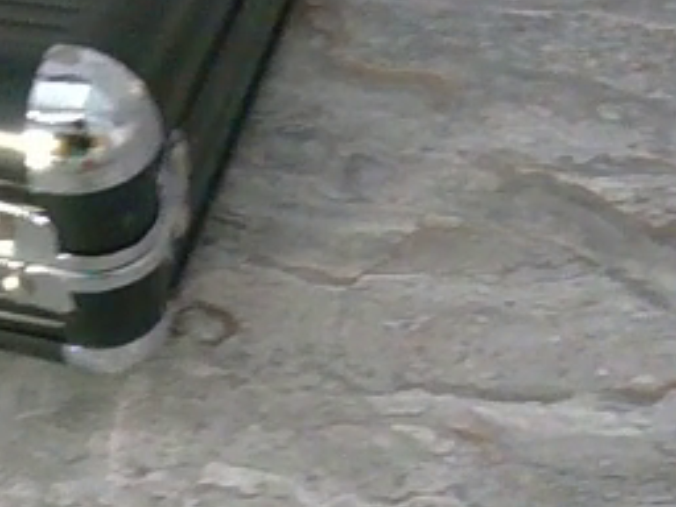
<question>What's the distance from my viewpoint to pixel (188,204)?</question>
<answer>191 millimeters.</answer>
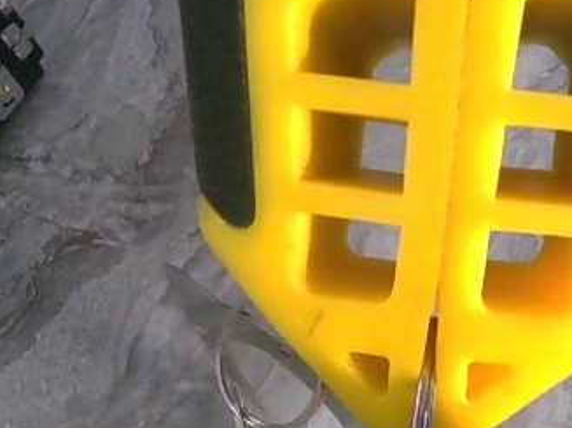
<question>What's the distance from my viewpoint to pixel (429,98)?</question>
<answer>60 millimeters.</answer>
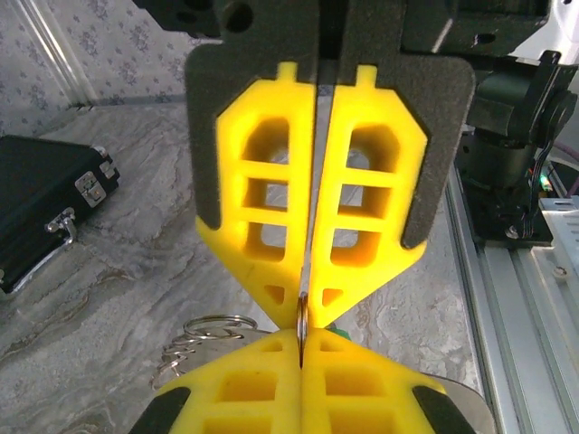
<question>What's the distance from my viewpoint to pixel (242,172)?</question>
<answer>77 millimeters.</answer>
